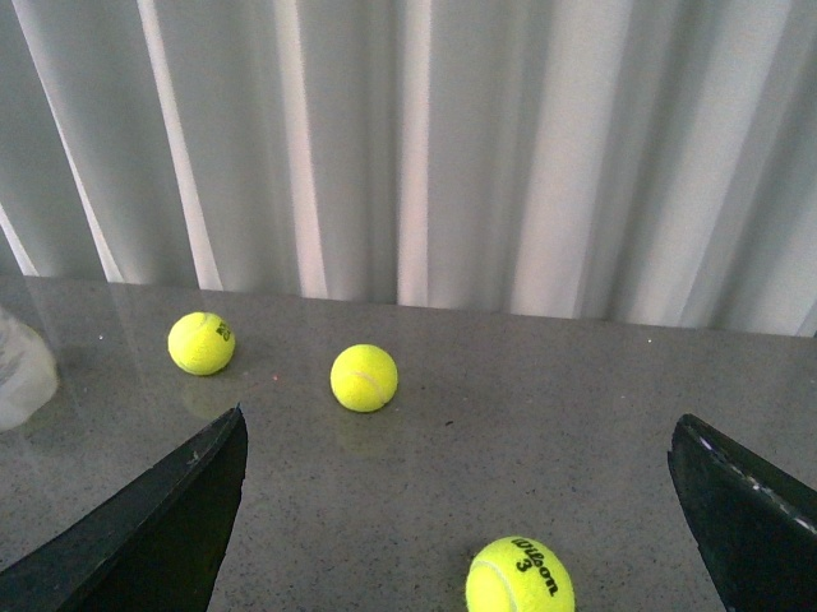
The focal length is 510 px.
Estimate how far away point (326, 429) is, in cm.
50.1
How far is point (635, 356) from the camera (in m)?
0.62
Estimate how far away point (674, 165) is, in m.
0.60
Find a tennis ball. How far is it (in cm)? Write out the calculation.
Pixel: (515, 576)
Edge pixels: (469, 574), (567, 574)
Apparent span = 567 − 469 = 98 px
Physical span ≈ 6.1 cm
Distance = focal length × physical span ÷ apparent span = 510 × 6.1 ÷ 98 = 31.7 cm
